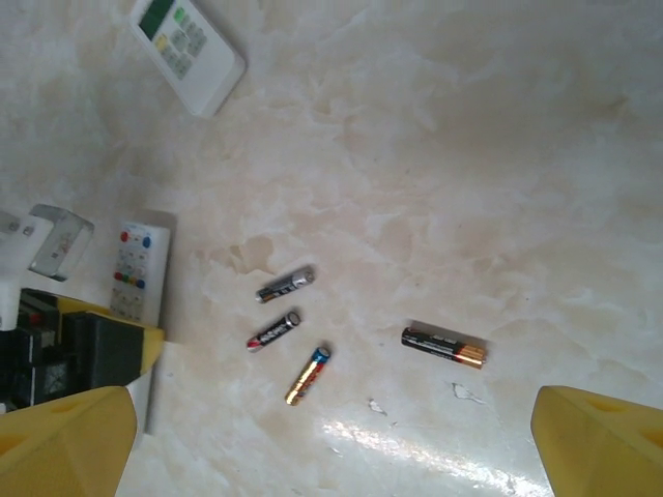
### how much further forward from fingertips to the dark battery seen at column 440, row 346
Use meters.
around 0.100 meters

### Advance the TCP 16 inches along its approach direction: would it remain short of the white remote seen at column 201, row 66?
nope

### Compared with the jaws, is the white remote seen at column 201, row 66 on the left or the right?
left

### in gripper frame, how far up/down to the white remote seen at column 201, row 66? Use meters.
up 0.066 meters

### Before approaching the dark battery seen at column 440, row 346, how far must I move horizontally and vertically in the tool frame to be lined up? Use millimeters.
right 56 millimeters and down 63 millimeters

